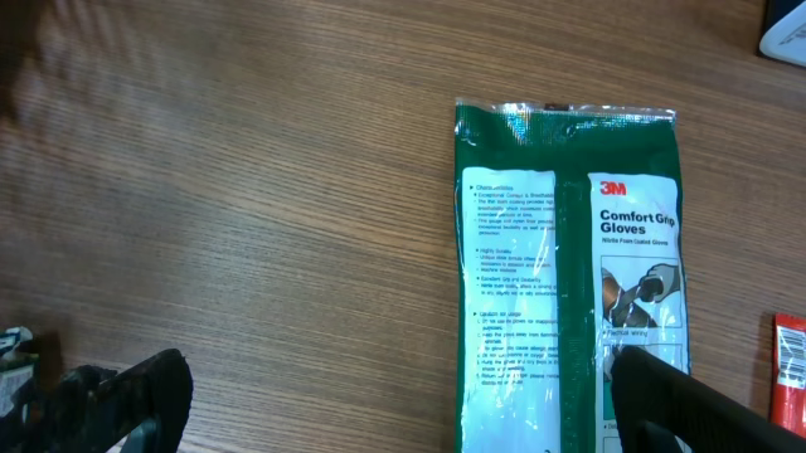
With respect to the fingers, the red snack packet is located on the right.
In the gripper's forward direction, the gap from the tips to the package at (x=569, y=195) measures 14.4 cm.
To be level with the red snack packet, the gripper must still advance 8.8 cm.
